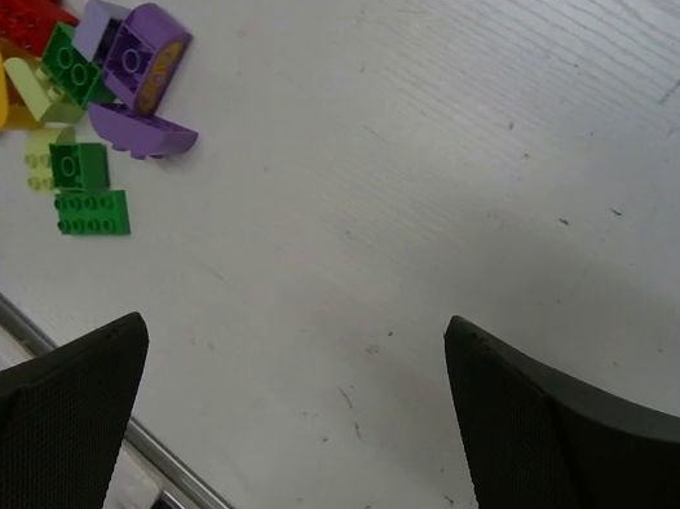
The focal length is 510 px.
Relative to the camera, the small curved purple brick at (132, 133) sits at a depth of 30.3 cm.
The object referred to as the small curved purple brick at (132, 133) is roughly 6.2 cm long.
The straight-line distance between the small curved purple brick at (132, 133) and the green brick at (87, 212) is 9.3 cm.
